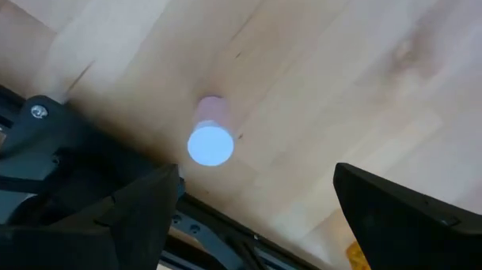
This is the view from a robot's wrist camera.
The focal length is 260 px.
Q1. how far to the white cap from the fingertips
[A] 4.6 cm [B] 3.1 cm
A1. A

